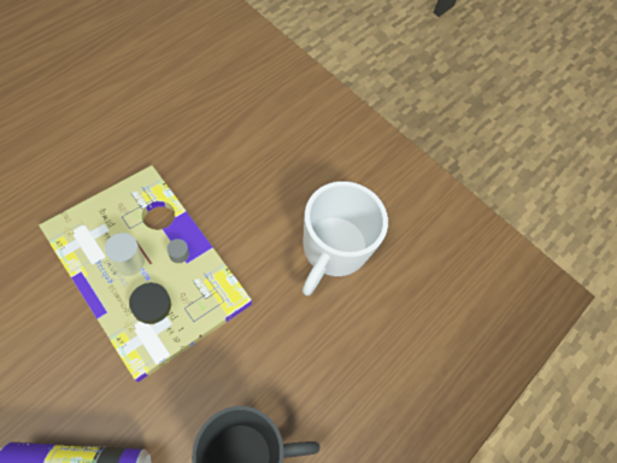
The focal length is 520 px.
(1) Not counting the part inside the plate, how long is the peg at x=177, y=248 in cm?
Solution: 1.7
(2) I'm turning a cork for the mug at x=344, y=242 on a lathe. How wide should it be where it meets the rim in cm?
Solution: 7.8
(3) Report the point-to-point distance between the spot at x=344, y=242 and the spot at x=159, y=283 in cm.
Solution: 21.1
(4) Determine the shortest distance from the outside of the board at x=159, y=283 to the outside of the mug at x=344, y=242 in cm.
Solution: 5.6
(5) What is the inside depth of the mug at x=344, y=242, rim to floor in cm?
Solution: 6.8
